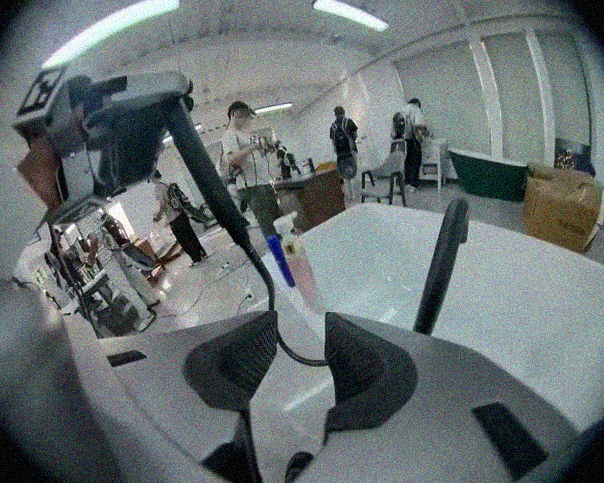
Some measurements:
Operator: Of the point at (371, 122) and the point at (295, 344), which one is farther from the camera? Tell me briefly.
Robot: Looks like the point at (371, 122).
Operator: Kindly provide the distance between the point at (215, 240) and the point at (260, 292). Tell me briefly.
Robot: About 7.9 feet, straight-line.
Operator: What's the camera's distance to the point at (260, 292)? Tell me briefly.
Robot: Estimated at 4.6 feet.
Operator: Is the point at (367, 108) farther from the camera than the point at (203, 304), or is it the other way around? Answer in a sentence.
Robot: That's the point at (367, 108).
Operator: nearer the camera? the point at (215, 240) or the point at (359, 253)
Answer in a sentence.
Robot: The point at (359, 253) is nearer the lens.
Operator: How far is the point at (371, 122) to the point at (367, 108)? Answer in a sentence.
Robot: It comes to 1.1 feet.
